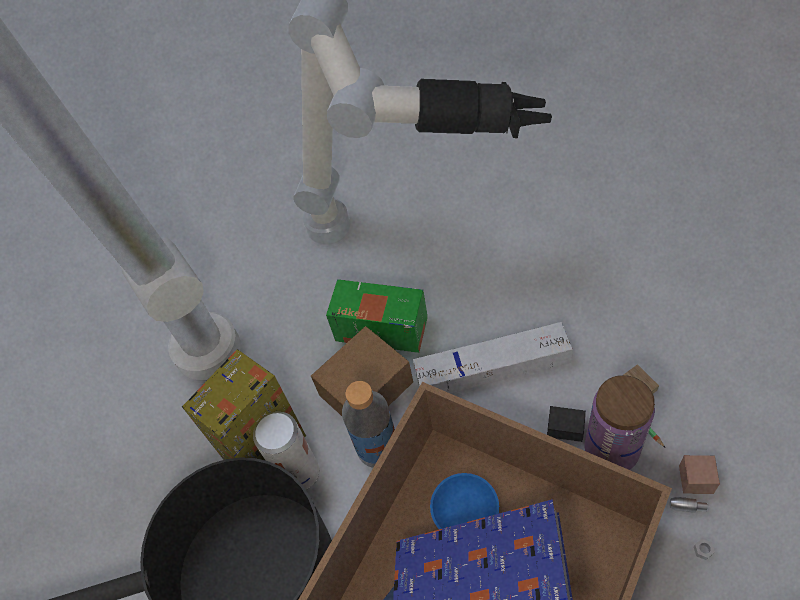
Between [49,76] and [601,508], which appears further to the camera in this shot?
[49,76]

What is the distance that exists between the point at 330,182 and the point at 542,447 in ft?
1.623

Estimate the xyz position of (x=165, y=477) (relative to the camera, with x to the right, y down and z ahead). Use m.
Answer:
(-0.309, 0.234, 1.046)

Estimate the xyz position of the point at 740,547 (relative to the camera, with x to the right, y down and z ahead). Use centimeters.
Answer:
(39.3, 28.6, 91.6)

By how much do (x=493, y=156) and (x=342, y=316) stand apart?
1.344 feet

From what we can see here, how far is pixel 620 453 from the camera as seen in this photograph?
0.920 meters

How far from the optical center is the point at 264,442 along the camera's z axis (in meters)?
0.910

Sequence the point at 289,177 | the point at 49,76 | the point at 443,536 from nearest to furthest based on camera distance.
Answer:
1. the point at 443,536
2. the point at 289,177
3. the point at 49,76

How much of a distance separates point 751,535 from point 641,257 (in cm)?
41.0

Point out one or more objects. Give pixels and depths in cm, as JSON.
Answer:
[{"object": "box", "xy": [495, 359], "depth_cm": 104.3}, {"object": "jar", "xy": [620, 420], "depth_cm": 86.6}]

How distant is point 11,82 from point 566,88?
93.0 cm

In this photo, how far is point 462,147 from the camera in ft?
4.294

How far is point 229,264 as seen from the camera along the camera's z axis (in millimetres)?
1230

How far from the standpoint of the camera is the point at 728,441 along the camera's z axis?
3.234 ft

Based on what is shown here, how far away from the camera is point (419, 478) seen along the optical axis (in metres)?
1.002

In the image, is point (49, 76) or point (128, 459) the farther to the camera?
point (49, 76)

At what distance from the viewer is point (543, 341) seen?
1049mm

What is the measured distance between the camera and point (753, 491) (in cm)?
94.9
